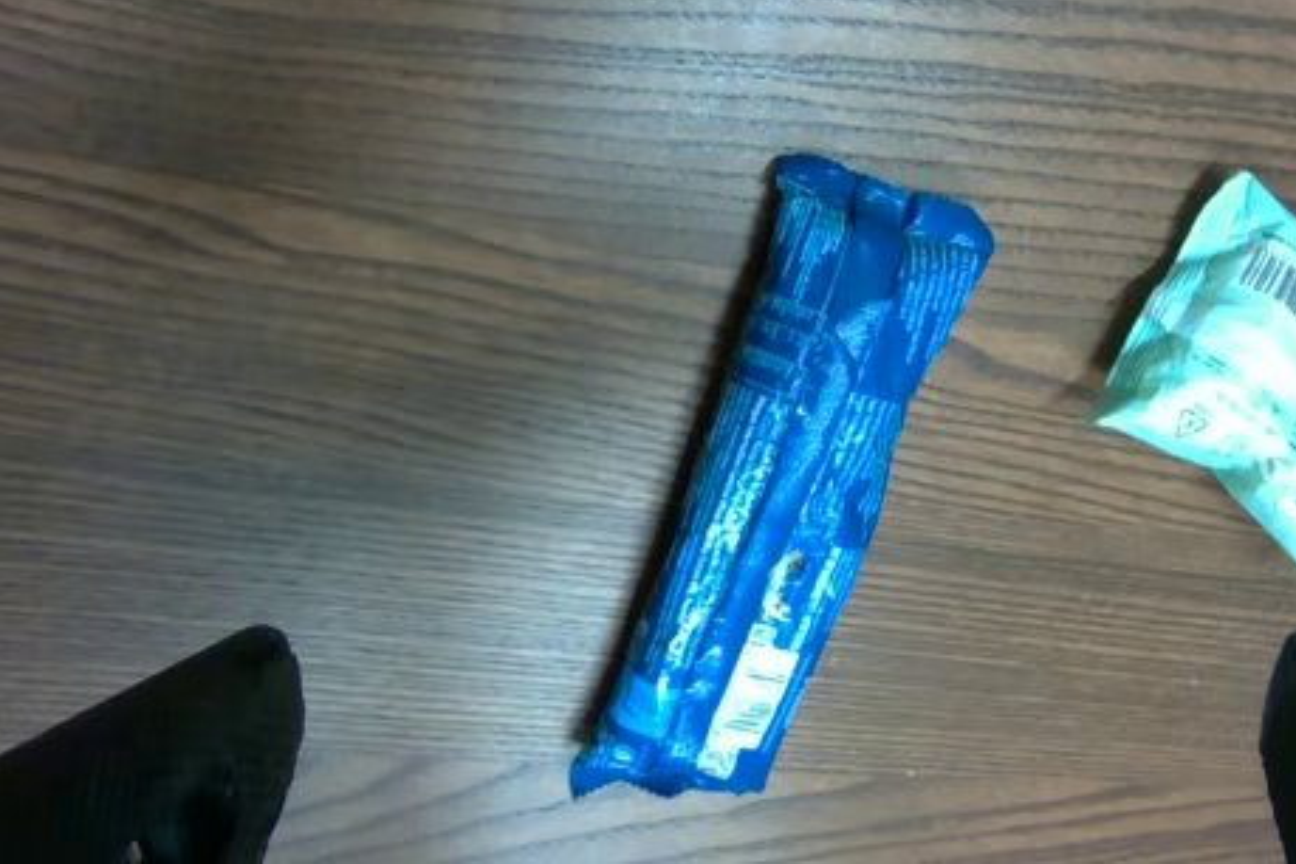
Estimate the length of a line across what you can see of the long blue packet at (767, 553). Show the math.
True size ≈ 18.4 cm
Endpoints: (687, 788), (892, 187)
Size in pixels = √((892 − 687)² + (788 − 187)²) = 635 px
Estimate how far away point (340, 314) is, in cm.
23.2
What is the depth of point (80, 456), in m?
0.23
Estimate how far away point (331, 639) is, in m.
0.26
